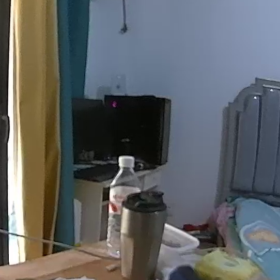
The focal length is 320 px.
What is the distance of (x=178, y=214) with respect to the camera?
2379 millimetres

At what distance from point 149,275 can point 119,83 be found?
6.062ft

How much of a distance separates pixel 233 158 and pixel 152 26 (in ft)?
3.713

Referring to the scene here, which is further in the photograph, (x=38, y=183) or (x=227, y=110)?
(x=227, y=110)

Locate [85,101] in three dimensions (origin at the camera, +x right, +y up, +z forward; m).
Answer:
(-0.321, 0.235, 1.903)

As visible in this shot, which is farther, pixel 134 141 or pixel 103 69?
pixel 103 69

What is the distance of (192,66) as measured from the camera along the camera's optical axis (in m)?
2.312

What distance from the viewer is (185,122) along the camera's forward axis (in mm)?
2337

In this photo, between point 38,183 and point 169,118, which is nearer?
point 38,183

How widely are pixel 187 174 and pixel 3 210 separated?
1412 millimetres

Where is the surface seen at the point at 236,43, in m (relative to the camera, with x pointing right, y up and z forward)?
(0.761, 0.726, 2.253)

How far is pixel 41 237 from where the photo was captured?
1167mm

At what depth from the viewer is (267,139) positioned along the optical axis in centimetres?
222.8

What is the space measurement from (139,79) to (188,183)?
0.841 meters

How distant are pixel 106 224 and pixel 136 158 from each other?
66.0 centimetres

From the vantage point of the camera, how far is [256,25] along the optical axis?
2213mm

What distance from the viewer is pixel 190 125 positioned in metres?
2.334

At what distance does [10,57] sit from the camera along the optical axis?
50.97 inches

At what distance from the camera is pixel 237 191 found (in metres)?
2.281

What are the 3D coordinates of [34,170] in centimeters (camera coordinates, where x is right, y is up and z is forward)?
(-39.1, -11.2, 112.7)

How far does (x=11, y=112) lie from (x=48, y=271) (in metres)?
0.919

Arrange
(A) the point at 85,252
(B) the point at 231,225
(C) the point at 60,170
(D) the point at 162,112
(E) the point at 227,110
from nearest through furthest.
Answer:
(A) the point at 85,252 → (C) the point at 60,170 → (B) the point at 231,225 → (D) the point at 162,112 → (E) the point at 227,110

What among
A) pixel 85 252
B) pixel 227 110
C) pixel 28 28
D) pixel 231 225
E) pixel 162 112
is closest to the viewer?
pixel 85 252
